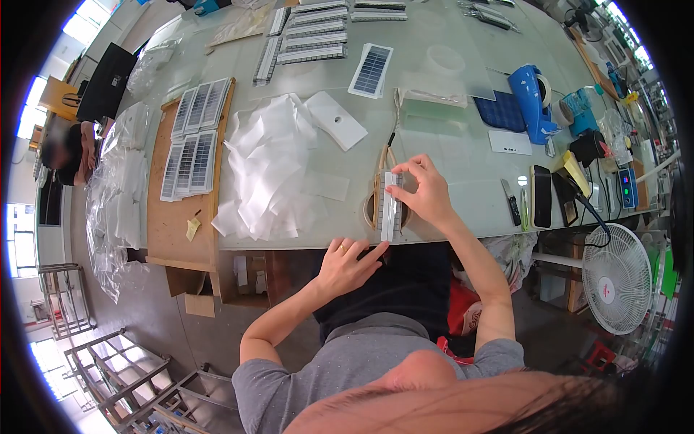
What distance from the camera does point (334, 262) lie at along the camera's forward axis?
1.261 ft

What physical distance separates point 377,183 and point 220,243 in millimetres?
368

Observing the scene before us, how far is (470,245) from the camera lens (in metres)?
0.352

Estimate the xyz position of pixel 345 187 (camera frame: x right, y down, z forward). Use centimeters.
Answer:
(-0.6, -6.3, 43.9)

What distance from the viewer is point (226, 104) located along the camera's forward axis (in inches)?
17.54

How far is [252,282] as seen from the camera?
3.487ft

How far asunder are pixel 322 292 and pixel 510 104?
0.675 meters

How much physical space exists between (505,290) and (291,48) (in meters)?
0.657

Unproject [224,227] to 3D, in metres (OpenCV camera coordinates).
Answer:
(-0.261, 0.016, 0.419)

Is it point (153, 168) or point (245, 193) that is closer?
point (245, 193)

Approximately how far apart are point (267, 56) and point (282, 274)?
95.2 cm

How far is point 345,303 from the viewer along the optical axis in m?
0.494

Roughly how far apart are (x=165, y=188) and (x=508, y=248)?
1.270 metres

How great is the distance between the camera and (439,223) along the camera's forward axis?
0.357 m

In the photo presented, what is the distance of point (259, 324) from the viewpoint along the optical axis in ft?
1.217

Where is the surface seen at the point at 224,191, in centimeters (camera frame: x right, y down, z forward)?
(-28.3, -6.4, 45.4)

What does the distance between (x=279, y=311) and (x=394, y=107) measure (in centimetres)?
48.6

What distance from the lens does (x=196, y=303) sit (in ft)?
3.250

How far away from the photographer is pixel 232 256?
1005mm
